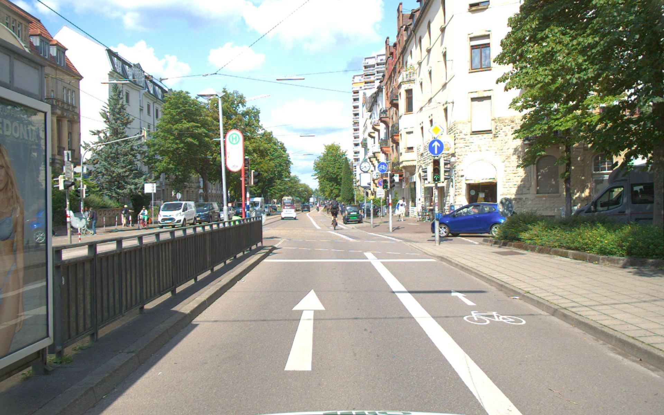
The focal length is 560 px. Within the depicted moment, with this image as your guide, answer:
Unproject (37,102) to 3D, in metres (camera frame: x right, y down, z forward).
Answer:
(-2.28, -0.74, 4.25)

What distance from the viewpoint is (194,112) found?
5610cm

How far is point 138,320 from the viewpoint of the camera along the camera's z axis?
6462 millimetres

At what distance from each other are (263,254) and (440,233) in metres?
11.6

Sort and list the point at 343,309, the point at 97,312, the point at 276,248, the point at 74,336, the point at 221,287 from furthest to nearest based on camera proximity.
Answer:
the point at 276,248 → the point at 221,287 → the point at 343,309 → the point at 97,312 → the point at 74,336

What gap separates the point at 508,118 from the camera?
31881mm

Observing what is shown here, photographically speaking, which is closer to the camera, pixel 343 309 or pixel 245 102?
pixel 343 309

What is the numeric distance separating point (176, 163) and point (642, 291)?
5508 centimetres

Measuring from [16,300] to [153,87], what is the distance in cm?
7886

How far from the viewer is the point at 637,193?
18.3m

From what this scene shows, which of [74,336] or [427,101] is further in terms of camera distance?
[427,101]

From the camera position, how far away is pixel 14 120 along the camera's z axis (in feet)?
13.3

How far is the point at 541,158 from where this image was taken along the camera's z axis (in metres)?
31.1

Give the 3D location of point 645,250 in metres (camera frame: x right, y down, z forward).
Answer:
(6.22, 0.88, 11.29)

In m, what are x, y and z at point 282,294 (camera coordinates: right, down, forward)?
(-0.92, 1.44, 9.33)

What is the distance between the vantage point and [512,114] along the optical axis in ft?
104

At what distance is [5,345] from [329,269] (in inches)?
367

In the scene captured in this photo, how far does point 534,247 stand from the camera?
51.3 feet

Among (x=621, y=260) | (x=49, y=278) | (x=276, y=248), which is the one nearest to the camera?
(x=49, y=278)

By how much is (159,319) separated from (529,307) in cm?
522

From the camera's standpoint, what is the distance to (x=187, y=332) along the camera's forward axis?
656cm

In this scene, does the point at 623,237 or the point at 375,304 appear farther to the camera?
the point at 623,237

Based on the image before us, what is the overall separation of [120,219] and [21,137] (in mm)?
48248
